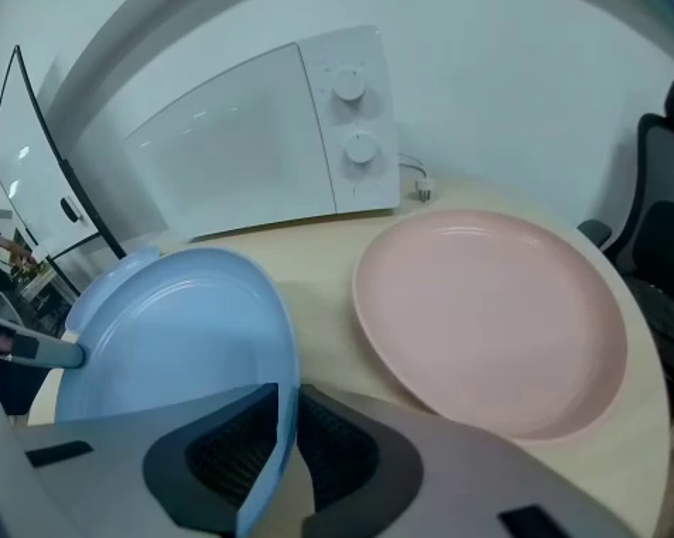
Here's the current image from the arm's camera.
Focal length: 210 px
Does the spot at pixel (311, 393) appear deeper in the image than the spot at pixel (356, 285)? No.
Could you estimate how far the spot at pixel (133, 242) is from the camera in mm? Approximately 946 millimetres.
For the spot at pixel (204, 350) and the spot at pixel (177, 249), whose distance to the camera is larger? The spot at pixel (177, 249).
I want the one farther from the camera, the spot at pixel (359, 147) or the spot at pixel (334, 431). The spot at pixel (359, 147).
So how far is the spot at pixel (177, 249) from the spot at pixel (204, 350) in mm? Approximately 380 millimetres.
